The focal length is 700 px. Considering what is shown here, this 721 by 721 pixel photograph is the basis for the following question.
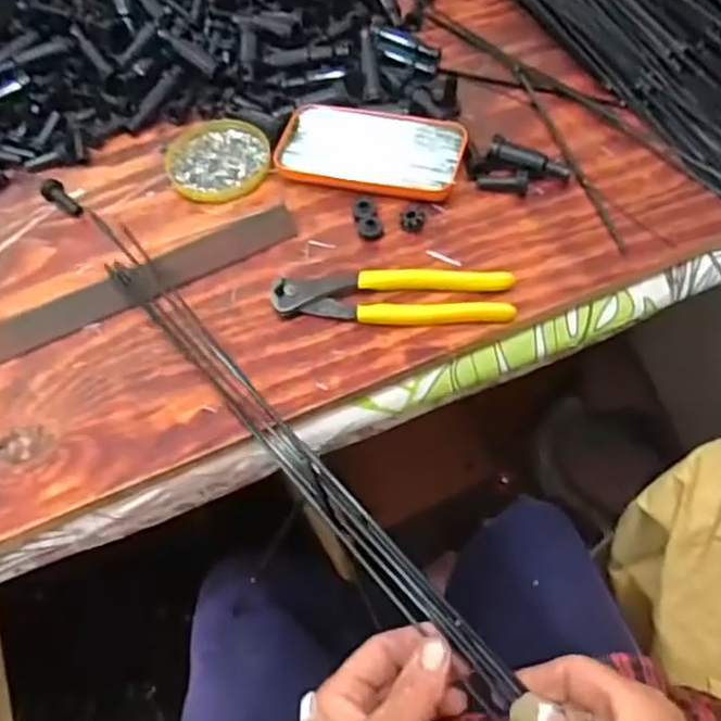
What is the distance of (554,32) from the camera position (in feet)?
2.099

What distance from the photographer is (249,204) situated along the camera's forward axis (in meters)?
0.564

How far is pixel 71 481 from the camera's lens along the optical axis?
17.49 inches

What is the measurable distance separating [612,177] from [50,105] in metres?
0.484

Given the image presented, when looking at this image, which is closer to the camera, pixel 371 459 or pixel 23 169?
pixel 23 169

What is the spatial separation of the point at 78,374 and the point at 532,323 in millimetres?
315

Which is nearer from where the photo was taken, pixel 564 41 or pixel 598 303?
pixel 598 303

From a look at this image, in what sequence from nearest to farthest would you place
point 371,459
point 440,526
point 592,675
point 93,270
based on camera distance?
point 592,675 < point 93,270 < point 440,526 < point 371,459

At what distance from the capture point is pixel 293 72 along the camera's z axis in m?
0.620

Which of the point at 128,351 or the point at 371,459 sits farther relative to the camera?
the point at 371,459

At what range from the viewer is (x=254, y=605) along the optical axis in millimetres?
589

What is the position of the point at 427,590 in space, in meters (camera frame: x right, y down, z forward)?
(0.038, 0.132, 0.403)

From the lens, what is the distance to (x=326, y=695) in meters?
0.371

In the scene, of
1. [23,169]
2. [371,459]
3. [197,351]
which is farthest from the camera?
[371,459]

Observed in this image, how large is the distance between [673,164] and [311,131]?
0.291m

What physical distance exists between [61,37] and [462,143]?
0.385m

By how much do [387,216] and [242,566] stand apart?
0.354 metres

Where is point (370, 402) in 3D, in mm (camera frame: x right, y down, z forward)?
(7, 29, 482)

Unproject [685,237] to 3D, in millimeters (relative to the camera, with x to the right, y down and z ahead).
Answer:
(240, -91, 512)

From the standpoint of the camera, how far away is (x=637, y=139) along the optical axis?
0.565m

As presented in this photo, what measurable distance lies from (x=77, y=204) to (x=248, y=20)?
23.8 cm

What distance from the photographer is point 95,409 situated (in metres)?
0.470

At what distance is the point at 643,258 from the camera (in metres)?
0.509
